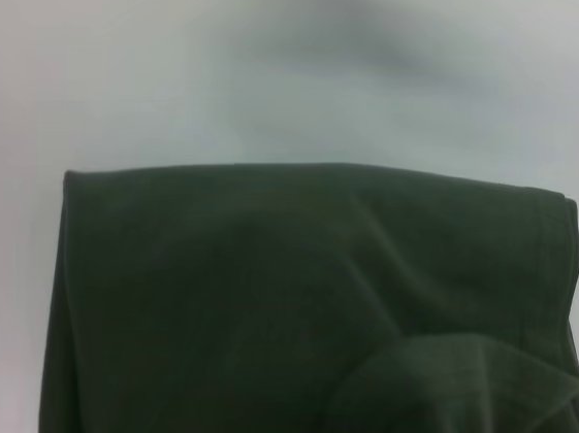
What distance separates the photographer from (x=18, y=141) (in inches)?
10.38

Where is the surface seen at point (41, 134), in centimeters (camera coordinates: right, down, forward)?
(-10.3, -3.4, 26.7)

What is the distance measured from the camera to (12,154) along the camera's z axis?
10.29 inches

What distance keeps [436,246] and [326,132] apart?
0.258ft

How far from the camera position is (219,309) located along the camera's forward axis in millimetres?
230

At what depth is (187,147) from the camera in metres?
0.280

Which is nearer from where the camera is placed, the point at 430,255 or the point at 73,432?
the point at 73,432

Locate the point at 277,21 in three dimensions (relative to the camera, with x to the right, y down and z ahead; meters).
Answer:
(-0.006, -0.098, 0.316)

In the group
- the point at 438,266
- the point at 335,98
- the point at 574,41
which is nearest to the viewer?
the point at 438,266

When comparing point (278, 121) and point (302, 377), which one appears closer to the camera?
point (302, 377)

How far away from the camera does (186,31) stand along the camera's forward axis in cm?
30.0

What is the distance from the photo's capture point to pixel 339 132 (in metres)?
0.304

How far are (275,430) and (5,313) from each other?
0.111 meters

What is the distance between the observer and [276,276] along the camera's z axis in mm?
236

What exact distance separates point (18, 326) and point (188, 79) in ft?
0.424

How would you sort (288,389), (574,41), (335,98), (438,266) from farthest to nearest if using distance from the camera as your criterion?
(574,41) → (335,98) → (438,266) → (288,389)

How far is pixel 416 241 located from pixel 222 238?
0.084 meters

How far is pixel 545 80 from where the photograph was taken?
13.84 inches

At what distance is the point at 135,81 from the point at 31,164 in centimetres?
5.8

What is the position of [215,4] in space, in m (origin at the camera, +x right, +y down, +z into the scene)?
(-0.036, -0.103, 0.310)

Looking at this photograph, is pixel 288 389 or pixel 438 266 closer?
pixel 288 389

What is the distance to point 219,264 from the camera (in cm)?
23.5

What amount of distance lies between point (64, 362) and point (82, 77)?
0.407ft
